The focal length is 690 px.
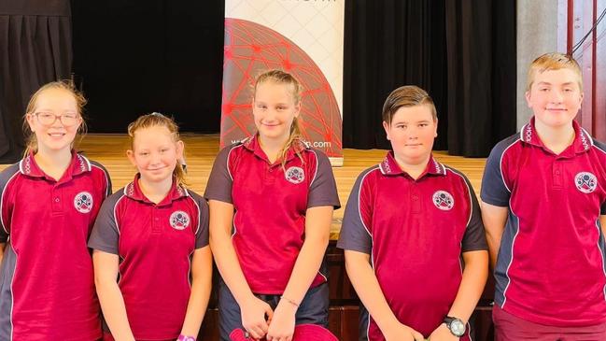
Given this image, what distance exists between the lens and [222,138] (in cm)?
335

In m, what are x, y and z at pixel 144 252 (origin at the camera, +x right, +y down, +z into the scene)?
(-0.42, 0.22, 1.83)

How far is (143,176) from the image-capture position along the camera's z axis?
1.88 metres

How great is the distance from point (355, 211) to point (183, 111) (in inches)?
158

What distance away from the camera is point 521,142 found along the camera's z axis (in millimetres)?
1852

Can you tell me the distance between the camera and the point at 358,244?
1.88m

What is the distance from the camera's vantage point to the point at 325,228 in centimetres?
192

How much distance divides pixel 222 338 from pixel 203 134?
367cm

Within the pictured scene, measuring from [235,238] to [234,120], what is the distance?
1.47 metres

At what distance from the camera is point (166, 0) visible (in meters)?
5.64

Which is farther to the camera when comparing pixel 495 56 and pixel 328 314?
pixel 495 56

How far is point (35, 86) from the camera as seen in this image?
368cm

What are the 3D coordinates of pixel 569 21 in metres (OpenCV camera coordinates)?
(1.31, -0.73, 3.39)

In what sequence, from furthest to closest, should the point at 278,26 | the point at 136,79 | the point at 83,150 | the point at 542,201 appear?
the point at 136,79 > the point at 83,150 > the point at 278,26 > the point at 542,201

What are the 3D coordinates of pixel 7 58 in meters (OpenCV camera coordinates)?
(-1.57, -0.60, 3.65)

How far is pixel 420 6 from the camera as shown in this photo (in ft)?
15.0

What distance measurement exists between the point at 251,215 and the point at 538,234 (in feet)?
2.53

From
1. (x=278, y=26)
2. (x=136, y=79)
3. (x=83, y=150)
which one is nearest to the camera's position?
(x=278, y=26)

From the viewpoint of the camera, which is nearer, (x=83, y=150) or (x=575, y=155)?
(x=575, y=155)

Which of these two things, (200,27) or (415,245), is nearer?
(415,245)

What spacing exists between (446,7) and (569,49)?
113 centimetres

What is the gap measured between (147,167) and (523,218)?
39.9 inches

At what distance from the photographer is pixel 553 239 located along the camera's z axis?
5.88 ft
